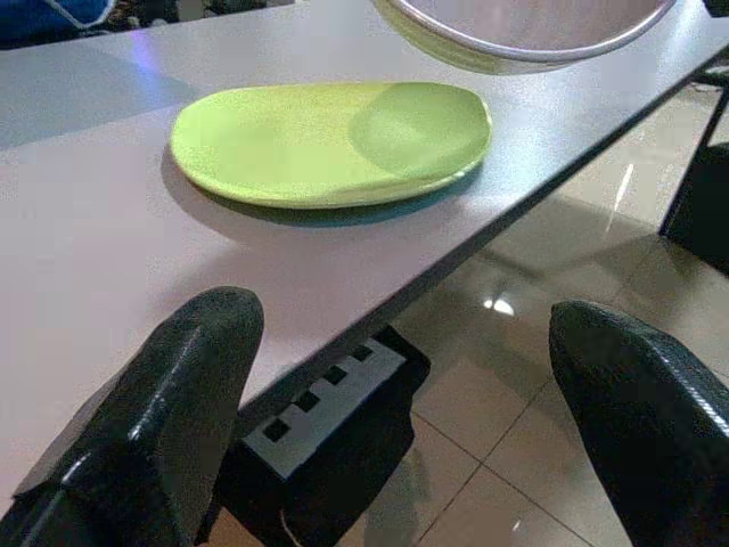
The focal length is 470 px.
**Question:** camera distance: the surface at (497, 482) less than the surface at (365, 174)?
**Answer:** no

**Question:** camera distance: the surface at (441, 456) less than the surface at (497, 213)?
**Answer:** no

**Question:** camera distance: the surface at (695, 418) less than the surface at (173, 259)?
**Answer:** yes

**Question:** distance from camera to the surface at (213, 399)?
**Answer:** 75 millimetres

**Question:** dist the surface at (497, 482) to the surface at (695, 418)?
**Answer:** 894 millimetres

**Question:** Distance between the surface at (213, 399) and the surface at (365, 174) please
**Answer:** 222 millimetres

